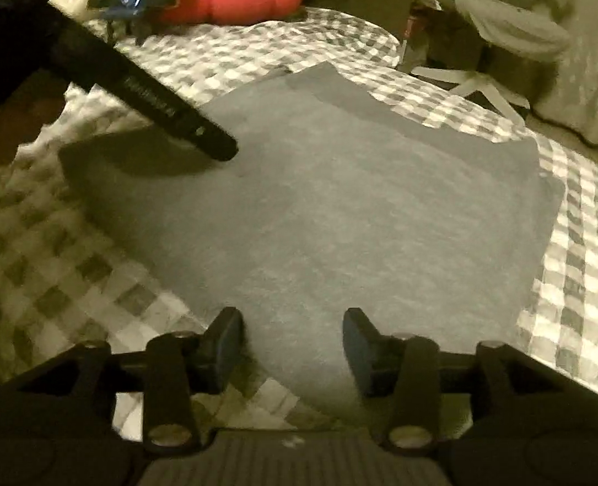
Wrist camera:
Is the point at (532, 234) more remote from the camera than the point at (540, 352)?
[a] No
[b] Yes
b

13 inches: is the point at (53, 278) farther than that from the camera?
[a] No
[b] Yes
a

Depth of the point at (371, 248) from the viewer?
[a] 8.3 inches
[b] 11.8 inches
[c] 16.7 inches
a

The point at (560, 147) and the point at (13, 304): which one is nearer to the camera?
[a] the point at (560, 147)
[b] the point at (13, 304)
b

